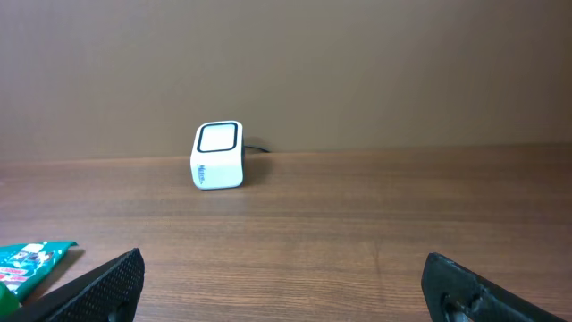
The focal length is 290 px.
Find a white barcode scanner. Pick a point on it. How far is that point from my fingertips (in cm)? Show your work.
Where the fingertips would meet: at (282, 266), depth ≈ 9.5 cm
White barcode scanner: at (217, 155), depth ≈ 50.5 cm
Ahead = object depth − fingertip depth = 50.5 − 9.5 = 41.0 cm
Right of the fingertips ≈ -11.4 cm
Down from the fingertips ≈ -4.3 cm
Distance = √(ahead² + right² + down²) = √(41.0² + (-11.4)² + (-4.3)²) = 42.8 cm
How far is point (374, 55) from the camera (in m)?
0.54
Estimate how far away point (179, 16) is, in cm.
54.0
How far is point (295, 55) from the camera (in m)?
0.55
